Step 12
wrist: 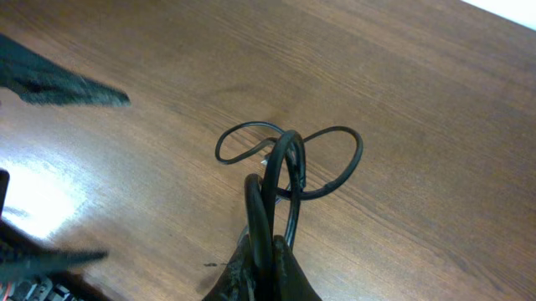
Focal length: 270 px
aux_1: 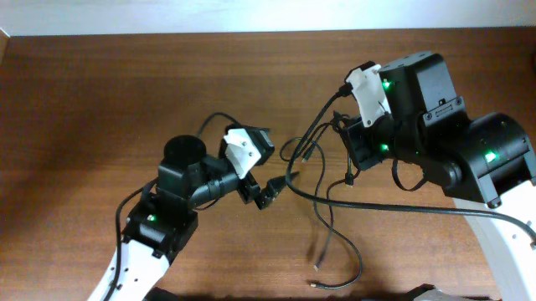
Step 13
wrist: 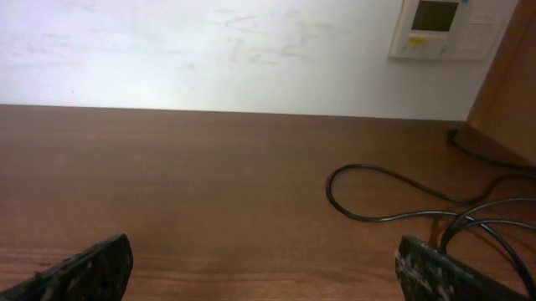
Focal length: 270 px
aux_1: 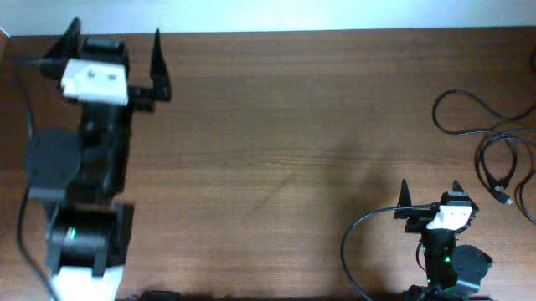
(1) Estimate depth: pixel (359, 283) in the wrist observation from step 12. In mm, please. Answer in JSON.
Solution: {"value_mm": 405}
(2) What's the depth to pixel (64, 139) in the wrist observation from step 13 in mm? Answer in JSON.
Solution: {"value_mm": 472}
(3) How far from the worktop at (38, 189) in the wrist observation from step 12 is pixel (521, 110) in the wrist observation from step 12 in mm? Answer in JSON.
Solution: {"value_mm": 822}
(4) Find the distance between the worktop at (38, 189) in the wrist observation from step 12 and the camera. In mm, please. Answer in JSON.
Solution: {"value_mm": 464}
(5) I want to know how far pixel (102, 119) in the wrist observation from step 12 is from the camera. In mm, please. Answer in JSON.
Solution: {"value_mm": 480}
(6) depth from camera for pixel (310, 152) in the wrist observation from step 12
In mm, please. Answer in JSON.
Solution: {"value_mm": 447}
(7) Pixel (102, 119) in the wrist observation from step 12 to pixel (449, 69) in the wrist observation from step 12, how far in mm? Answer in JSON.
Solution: {"value_mm": 610}
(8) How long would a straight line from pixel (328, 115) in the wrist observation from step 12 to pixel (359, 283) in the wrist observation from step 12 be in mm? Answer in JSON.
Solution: {"value_mm": 266}
